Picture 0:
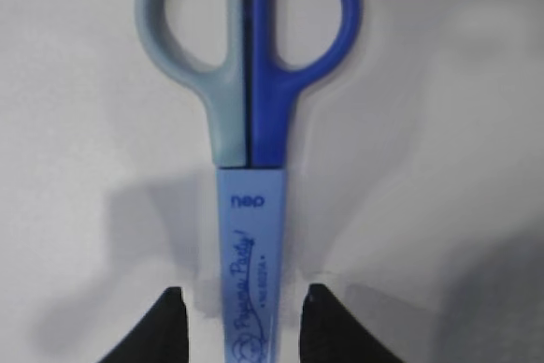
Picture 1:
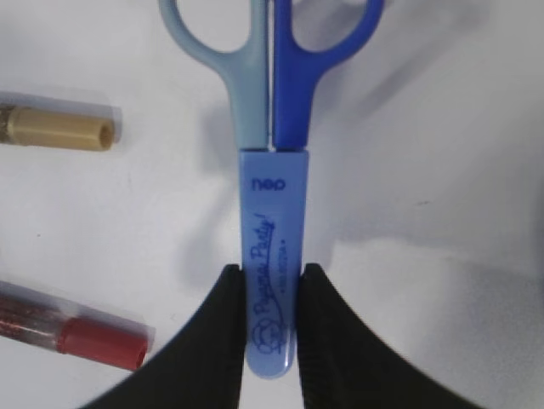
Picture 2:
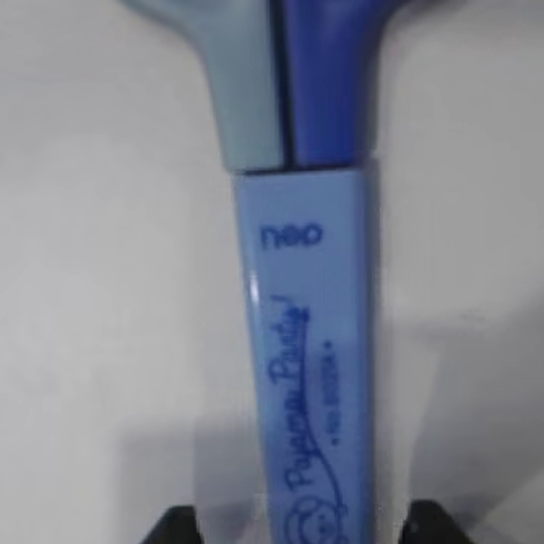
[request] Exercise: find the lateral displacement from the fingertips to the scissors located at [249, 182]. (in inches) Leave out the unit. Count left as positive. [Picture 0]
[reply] -0.1
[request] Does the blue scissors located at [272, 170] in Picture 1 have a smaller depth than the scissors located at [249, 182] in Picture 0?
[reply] Yes.
